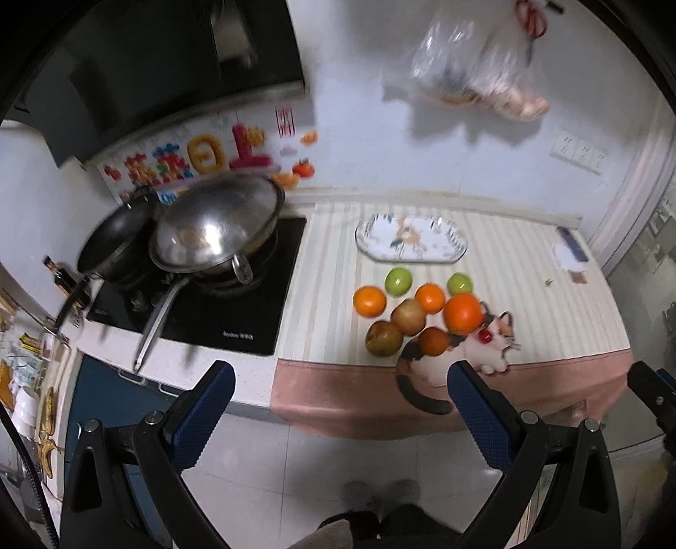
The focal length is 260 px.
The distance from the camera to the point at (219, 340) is 48.7 cm.
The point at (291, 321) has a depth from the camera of 51.2 cm.
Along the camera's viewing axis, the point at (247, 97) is 40.4 cm out.
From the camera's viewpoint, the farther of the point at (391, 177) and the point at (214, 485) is the point at (214, 485).
